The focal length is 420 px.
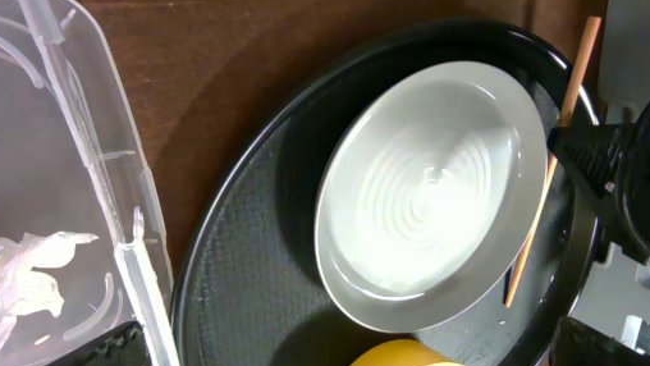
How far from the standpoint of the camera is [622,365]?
0.220ft

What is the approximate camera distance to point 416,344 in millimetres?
301

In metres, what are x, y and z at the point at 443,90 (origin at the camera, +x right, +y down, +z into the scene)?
(0.074, -0.058, 0.258)

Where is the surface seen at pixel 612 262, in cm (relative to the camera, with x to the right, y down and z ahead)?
(25.7, 7.2, 35.1)

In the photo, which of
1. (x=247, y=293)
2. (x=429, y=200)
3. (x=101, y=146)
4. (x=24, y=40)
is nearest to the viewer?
(x=24, y=40)

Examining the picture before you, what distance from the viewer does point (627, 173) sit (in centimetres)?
22.0

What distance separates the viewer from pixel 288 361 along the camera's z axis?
10.91 inches

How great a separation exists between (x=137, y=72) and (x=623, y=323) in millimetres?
430

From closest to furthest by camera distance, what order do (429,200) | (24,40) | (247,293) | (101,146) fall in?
1. (24,40)
2. (101,146)
3. (247,293)
4. (429,200)

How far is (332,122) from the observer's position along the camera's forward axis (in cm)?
23.7

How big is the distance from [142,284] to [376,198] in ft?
0.46

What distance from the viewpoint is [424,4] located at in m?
0.24

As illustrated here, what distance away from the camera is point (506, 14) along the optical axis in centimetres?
27.0

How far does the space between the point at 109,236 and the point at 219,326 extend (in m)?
0.08

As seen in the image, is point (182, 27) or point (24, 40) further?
point (182, 27)

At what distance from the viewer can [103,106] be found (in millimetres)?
190

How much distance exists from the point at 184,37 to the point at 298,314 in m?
0.17

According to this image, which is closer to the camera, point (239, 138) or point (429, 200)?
point (239, 138)

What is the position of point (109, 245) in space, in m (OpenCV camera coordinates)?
(-0.103, 0.030, 0.205)

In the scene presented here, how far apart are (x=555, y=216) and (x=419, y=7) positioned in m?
0.23

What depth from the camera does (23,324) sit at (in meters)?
0.20

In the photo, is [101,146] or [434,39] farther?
[434,39]

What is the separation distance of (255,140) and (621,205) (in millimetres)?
202
